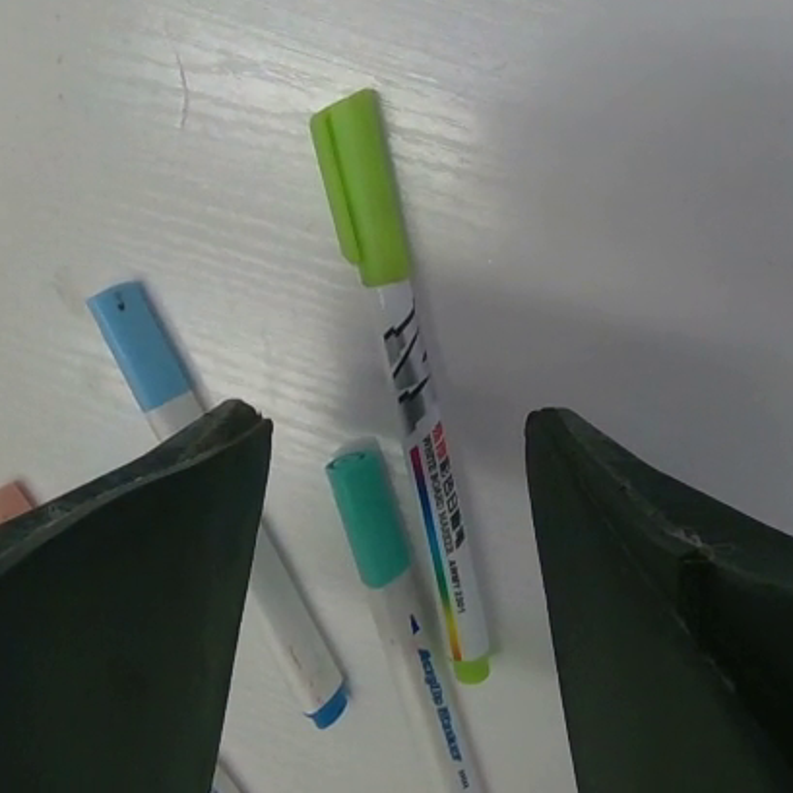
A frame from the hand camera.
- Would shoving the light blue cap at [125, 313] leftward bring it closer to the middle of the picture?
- No.
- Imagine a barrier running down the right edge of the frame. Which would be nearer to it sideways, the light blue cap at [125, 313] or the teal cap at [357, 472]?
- The teal cap.
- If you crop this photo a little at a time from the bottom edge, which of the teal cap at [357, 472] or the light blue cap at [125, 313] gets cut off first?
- The teal cap.
